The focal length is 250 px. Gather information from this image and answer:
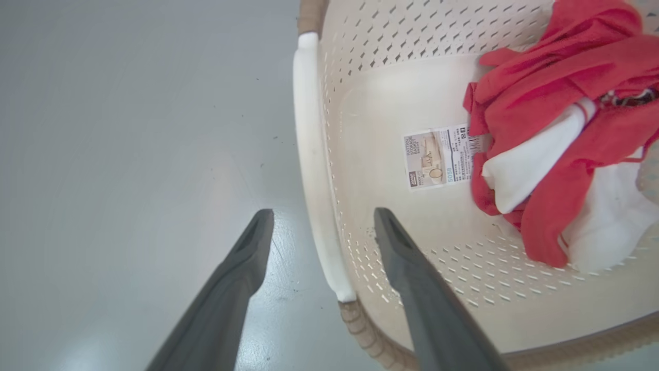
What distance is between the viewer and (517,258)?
212 mm

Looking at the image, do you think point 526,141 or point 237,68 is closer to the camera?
point 526,141

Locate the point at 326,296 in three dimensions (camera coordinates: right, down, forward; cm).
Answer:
(-0.1, 12.4, 25.9)

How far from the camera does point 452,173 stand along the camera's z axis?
9.78 inches

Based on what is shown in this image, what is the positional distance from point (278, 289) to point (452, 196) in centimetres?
20.3

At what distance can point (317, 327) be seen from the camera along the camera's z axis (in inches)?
10.35

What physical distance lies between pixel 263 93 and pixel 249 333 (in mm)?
251

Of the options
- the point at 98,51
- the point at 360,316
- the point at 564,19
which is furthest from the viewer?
the point at 98,51

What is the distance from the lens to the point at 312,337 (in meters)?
0.26

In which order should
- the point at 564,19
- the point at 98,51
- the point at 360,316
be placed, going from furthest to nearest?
the point at 98,51 → the point at 564,19 → the point at 360,316

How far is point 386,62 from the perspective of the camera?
0.732 feet

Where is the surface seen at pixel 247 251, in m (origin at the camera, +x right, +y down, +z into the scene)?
(-0.026, 0.024, 0.081)

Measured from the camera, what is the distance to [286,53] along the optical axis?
240 mm

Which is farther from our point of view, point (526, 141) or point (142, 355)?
point (142, 355)

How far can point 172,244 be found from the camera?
249 mm

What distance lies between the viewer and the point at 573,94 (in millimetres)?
159

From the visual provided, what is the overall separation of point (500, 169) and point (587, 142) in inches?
2.27

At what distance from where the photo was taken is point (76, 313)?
0.822ft

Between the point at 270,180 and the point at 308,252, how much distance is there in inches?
3.28

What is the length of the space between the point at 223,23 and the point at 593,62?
29.5 cm

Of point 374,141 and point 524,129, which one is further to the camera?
point 374,141

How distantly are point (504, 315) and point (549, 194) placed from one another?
0.10 meters

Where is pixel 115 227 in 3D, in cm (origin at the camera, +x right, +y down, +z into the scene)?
(-21.6, 5.1, 24.7)
